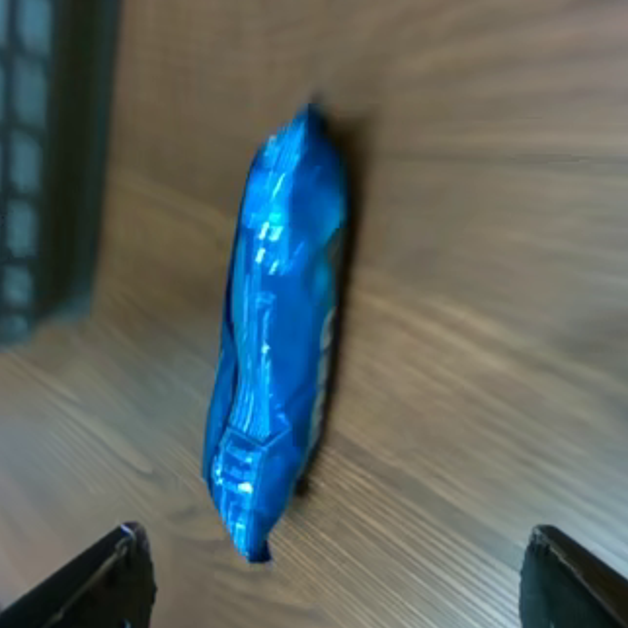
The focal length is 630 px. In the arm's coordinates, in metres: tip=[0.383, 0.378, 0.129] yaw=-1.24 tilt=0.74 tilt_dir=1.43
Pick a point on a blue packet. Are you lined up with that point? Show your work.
Blue packet: pixel (268, 404)
Where the gripper would land if lowered vertically: (610, 397)
Gap right in the image ≈ -0.124 m
Gap up in the image ≈ -0.016 m
Image right, in the arm's axes = (cos(yaw), sin(yaw)) = (cos(-1.24), sin(-1.24)) = (0.325, -0.946)
Image up, in the arm's axes = (-sin(yaw), cos(yaw)) = (0.946, 0.325)
Move = gap right × image right + gap up × image up = -0.124 × (0.325, -0.946) + (-0.016) × (0.946, 0.325) = (-0.055, 0.112) m
New position = tip + move = (0.383, 0.378) + (-0.055, 0.112) = (0.328, 0.490) m
Length of the move = √((-0.055)² + 0.112²) = 0.125 m
Lined up (within 0.02 m)? 0.125 ≥ 0.02, so no
